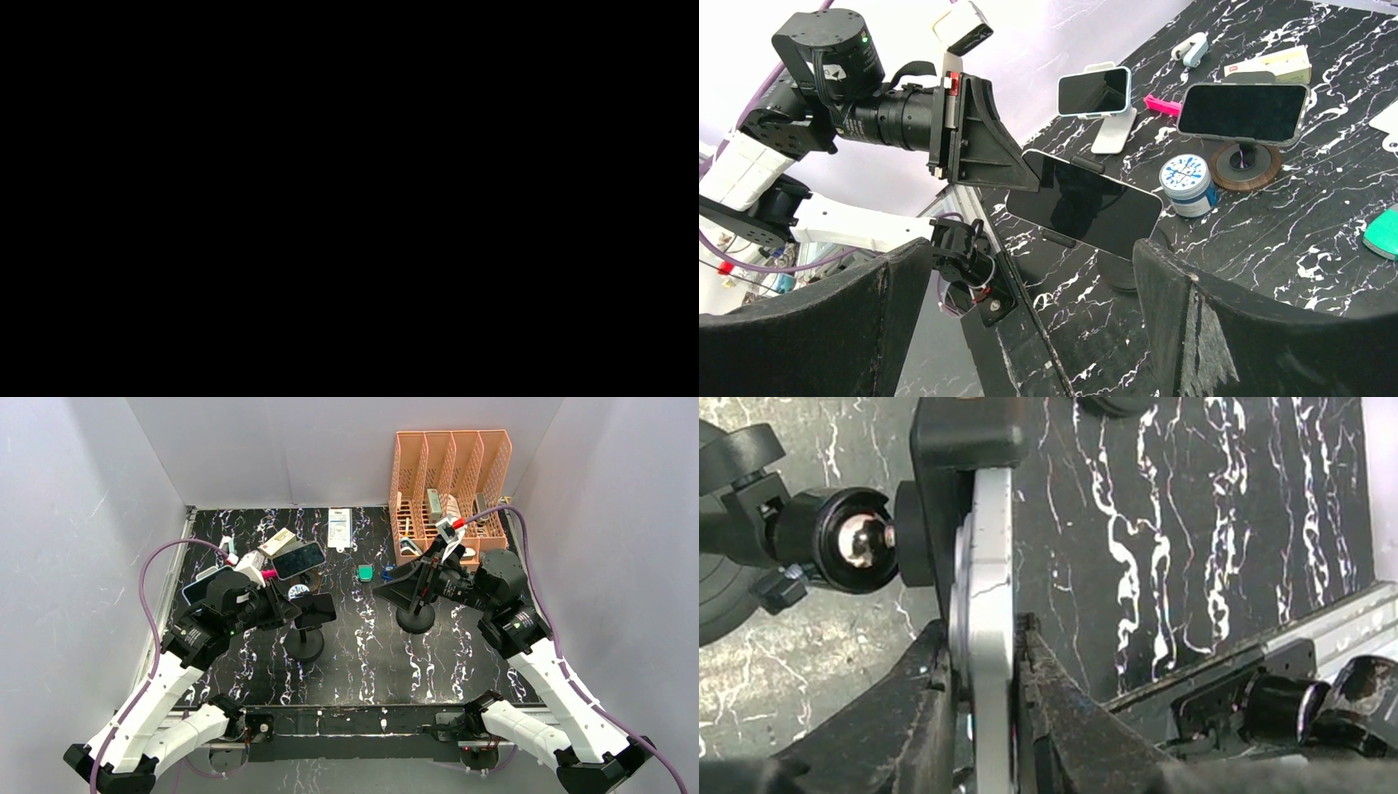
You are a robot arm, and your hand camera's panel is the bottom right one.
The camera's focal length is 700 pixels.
- Of the point at <843, 680> and the phone seen at <988, 567>, is the latter farther from the camera? (yes/no)
- no
- Tell me if the point at <1249, 630> is nearer to the camera than 50 inches. (yes/no)
- yes
- From this vantage point, how far off is the point at <1252, 649>?
- around 24.6 inches
- closer to camera: the point at <953, 406> or the point at <802, 415>?
- the point at <953, 406>
- What depth does the camera see the point at <1125, 659> at?
- around 20.8 inches
